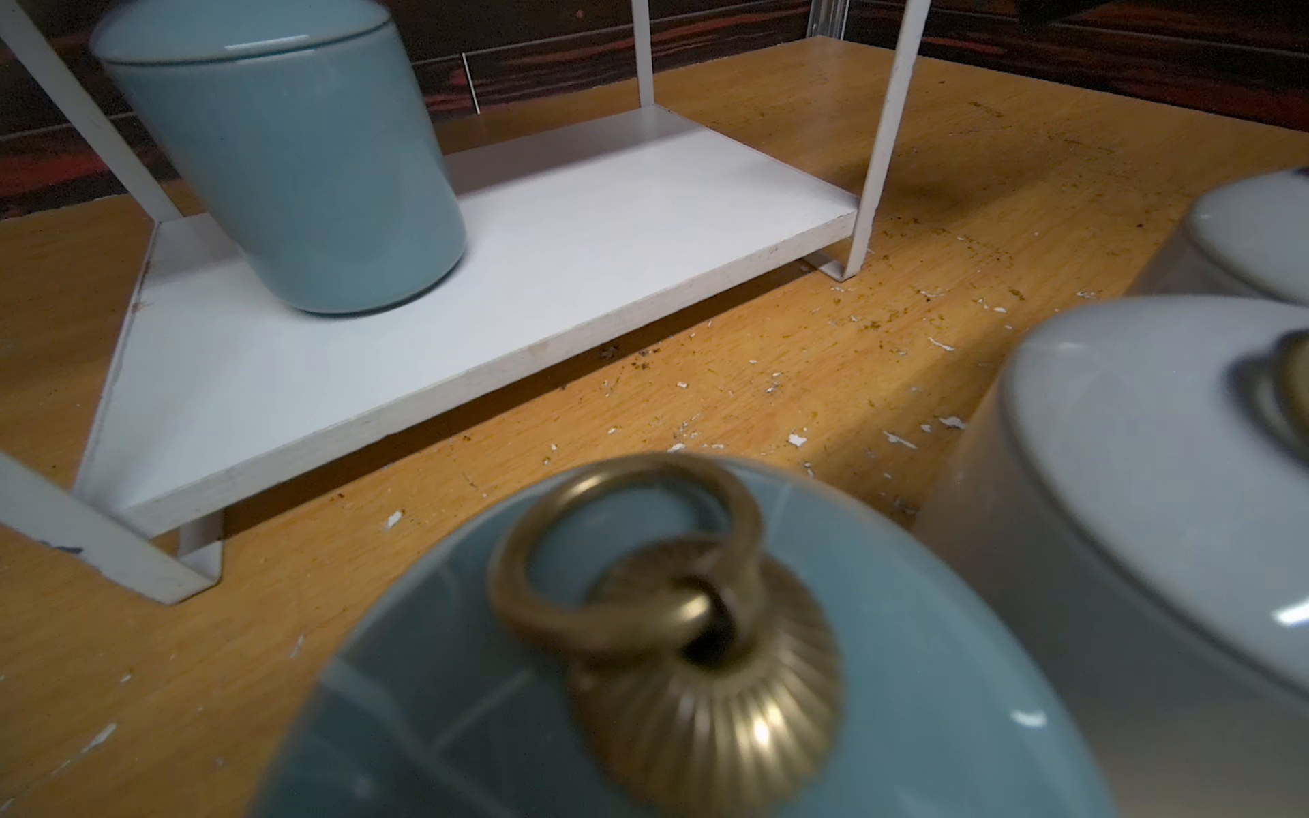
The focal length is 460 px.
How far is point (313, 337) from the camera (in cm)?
15.8
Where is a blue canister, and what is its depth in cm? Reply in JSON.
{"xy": [275, 97], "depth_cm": 12.1}
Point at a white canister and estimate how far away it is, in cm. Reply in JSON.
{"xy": [1115, 509], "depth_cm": 6.1}
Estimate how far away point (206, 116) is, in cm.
11.9
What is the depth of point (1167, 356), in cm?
7.0
